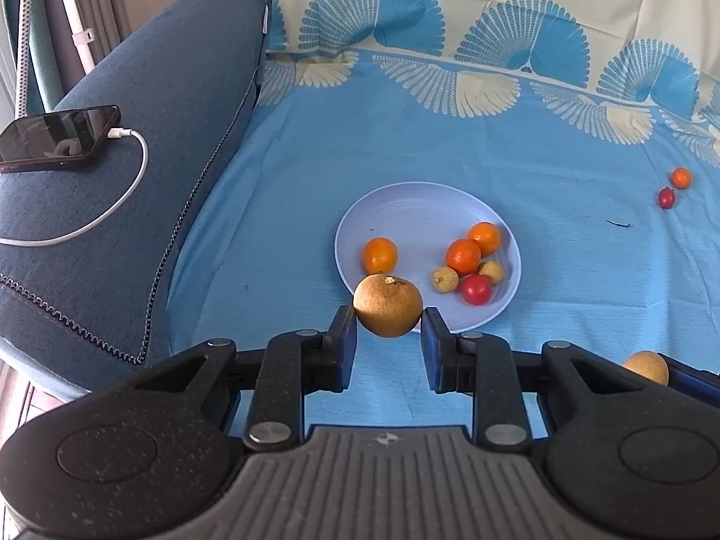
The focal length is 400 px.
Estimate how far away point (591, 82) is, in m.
0.700
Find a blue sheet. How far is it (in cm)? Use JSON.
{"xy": [591, 270], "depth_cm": 43.8}
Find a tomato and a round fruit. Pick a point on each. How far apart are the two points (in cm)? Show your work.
Tomato: at (476, 288), depth: about 38.5 cm
Round fruit: at (388, 306), depth: about 13.8 cm
Offset across the image: about 9.2 cm
Depth offset = 38.5 - 13.8 = 24.7 cm
Total distance = sqrt(offset across the image^2 + depth offset^2) = sqrt(9.2^2 + 24.7^2) = 26.4 cm
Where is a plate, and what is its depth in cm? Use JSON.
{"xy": [396, 204], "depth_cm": 46.8}
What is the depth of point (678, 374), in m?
0.146
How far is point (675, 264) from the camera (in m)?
0.446
